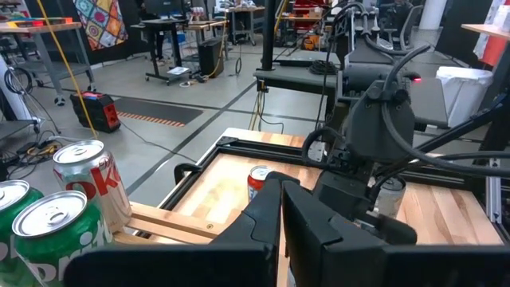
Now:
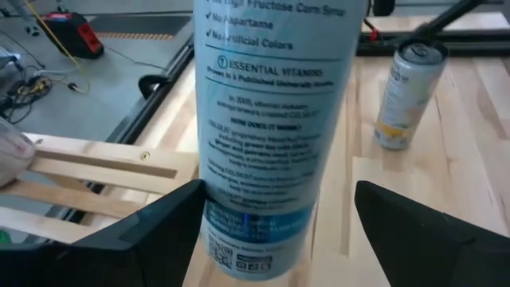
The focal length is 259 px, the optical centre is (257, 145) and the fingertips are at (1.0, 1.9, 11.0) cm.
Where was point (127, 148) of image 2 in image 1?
[195, 220]
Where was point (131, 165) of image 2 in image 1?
[201, 231]
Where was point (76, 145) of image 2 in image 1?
[159, 213]
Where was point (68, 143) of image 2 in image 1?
[152, 210]
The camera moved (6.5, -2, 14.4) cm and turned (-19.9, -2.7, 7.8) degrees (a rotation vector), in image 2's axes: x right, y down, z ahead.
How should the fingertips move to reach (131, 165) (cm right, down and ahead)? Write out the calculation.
Same point in image 1: (201, 231)
Lens distortion: small
Without the rotation = (201, 231) rotated by (19.9, 2.7, -7.8) degrees = (222, 144)
Shift in x = 222 - 131 = 91 px
Pixels from centre = 222 - 257 = -35 px
Depth = (focal length * move right - pixels from centre * move ahead) / shift = (259 * 6.5 - (-35) * 14.4) / 91 = (1683.5 - (-504)) / 91 = 2187.5 / 91 = 24.0 cm
Right of the camera = (x - centre x) * depth / focal length = (131 - 257) * 24.0 / 259 = -11.7 cm
Down from the camera = (y - centre y) * depth / focal length = (165 - 145) * 24.0 / 259 = 1.9 cm
Offset = (right, down, depth) - fingertips = (-11.7, 1.9, 24.0) - (1.0, 1.9, 11.0) = (-12.7, 0.0, 13.0) cm
If I closed now, would that point be between the fingertips? no
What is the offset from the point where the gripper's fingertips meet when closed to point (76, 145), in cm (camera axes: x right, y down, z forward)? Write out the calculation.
Same point in image 1: (159, 213)
Lens distortion: small
Without the rotation = (159, 213) rotated by (19.9, 2.7, -7.8) degrees = (180, 133)
Shift in x = 180 - 76 = 104 px
Pixels from centre = 180 - 257 = -77 px
Depth = (focal length * move right - pixels from centre * move ahead) / shift = (259 * 6.5 - (-77) * 14.4) / 104 = (1683.5 - (-1108.8)) / 104 = 2792.3 / 104 = 26.8 cm
Right of the camera ≈ -18.9 cm
Down from the camera ≈ 0.0 cm
Offset = (right, down, depth) - fingertips = (-18.9, 0.0, 26.8) - (1.0, 1.9, 11.0) = (-19.9, -1.9, 15.8) cm
If I closed now, would that point be between the fingertips? no
